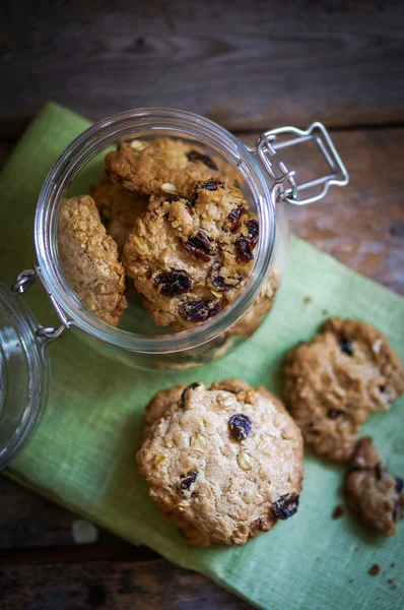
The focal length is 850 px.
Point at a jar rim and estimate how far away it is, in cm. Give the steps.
Position in the image: (99, 144)
Edge pixels: (122, 346), (175, 110)
Apparent span = sqrt((175 - 122)^2 + (346 - 110)^2) = 242 px
Real span ≈ 10.3 cm
Depth = focal length * real span / apparent span = 850 * 10.3 / 242 = 36.2 cm
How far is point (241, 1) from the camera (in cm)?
46.7
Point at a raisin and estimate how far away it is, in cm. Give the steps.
Position in the image: (198, 310)
Edge pixels: (179, 311), (219, 308)
Apparent span = sqrt((219 - 179)^2 + (311 - 308)^2) = 40 px
Real span ≈ 1.7 cm
Depth = focal length * real span / apparent span = 850 * 1.7 / 40 = 36.1 cm
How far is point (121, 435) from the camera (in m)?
0.42
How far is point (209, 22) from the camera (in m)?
0.47
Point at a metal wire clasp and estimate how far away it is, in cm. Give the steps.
Position in the image: (287, 176)
Edge pixels: (258, 137), (344, 185)
Apparent span = sqrt((344 - 258)^2 + (185 - 137)^2) = 98 px
Real span ≈ 4.5 cm
Depth = focal length * real span / apparent span = 850 * 4.5 / 98 = 39.0 cm
